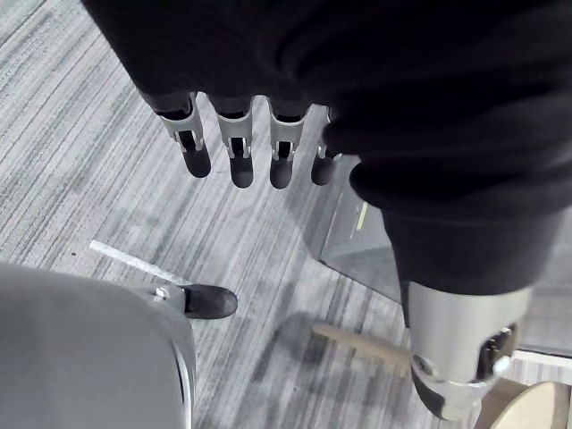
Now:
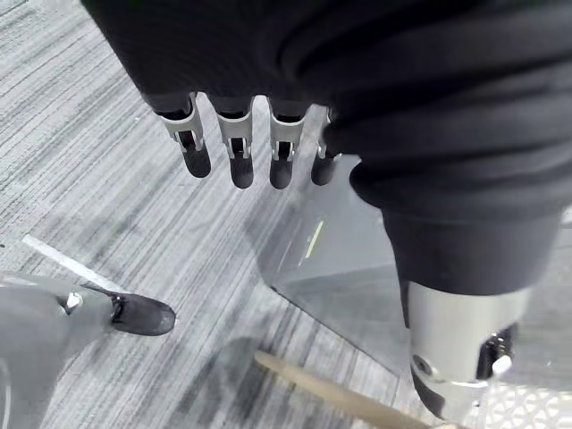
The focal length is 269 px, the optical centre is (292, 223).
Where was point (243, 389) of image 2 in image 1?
[307, 358]
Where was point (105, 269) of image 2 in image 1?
[167, 263]
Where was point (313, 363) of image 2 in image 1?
[369, 328]
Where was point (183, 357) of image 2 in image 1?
[249, 335]
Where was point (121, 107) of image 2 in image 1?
hidden
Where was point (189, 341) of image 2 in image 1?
[251, 320]
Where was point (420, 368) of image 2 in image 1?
on the gripper
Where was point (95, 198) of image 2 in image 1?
[145, 197]
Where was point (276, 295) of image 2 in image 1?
[326, 268]
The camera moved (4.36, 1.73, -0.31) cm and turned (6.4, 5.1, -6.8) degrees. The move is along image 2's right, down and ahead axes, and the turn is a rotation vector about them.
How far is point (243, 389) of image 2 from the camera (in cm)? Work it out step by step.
Same point in image 1: (307, 358)
Lens distortion: small
Corrected for the turn = (307, 358) rotated by (-6.4, -5.1, 6.8) degrees = (264, 398)
Shift in x = 264 - 243 = 21 px
Pixels from centre = 264 - 292 = -28 px
Depth = (focal length * move right - pixels from centre * move ahead) / shift = (269 * 4.36 - (-28) * (-0.31)) / 21 = (1172.84 - 8.68) / 21 = 1164.16 / 21 = 55.4 cm
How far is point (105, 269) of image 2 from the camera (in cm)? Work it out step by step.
Same point in image 1: (167, 263)
Lens distortion: small
Corrected for the turn = (167, 263) rotated by (-6.4, -5.1, 6.8) degrees = (127, 279)
Shift in x = 127 - 105 = 22 px
Pixels from centre = 127 - 292 = -165 px
Depth = (focal length * move right - pixels from centre * move ahead) / shift = (269 * 4.36 - (-165) * (-0.31)) / 22 = (1172.84 - 51.15) / 22 = 1121.69 / 22 = 51.0 cm
